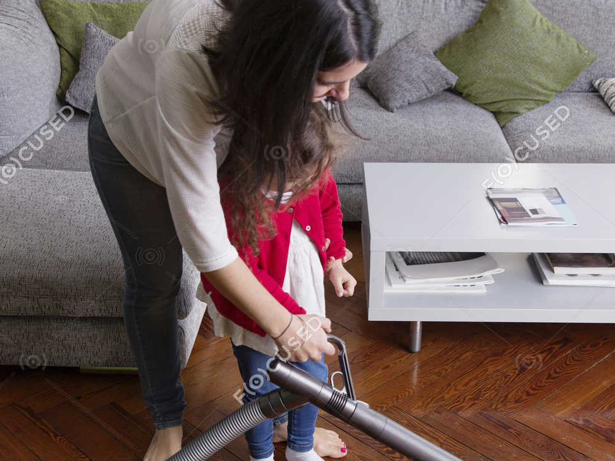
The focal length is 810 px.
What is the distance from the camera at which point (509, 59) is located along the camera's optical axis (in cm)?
279

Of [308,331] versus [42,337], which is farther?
[42,337]

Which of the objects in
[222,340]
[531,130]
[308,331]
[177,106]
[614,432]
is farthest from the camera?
[531,130]

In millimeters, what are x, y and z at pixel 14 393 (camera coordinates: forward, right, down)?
(1847, -657, 367)

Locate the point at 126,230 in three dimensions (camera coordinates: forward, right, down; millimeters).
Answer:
(1369, -300, 1)

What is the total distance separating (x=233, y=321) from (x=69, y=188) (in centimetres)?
90

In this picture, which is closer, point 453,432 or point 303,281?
point 303,281

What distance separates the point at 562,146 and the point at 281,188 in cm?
163

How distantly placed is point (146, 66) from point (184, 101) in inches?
6.4

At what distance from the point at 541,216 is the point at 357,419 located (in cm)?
85

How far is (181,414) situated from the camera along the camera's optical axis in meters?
1.60

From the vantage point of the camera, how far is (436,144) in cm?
253

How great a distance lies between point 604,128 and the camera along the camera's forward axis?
8.46 feet

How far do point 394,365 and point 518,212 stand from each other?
470mm

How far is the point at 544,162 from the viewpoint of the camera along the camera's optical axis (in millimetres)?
2509

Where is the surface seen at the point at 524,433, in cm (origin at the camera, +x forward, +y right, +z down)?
(170, 46, 43)

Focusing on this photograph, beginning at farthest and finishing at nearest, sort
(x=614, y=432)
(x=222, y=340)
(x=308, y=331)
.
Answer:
(x=222, y=340), (x=614, y=432), (x=308, y=331)

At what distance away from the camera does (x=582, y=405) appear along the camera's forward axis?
5.90ft

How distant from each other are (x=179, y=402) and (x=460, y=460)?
58 centimetres

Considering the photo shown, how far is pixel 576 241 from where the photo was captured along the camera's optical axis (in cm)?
178

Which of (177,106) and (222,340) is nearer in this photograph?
(177,106)

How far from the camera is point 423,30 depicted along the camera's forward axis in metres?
2.93

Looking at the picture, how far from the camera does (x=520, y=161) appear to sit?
8.26ft
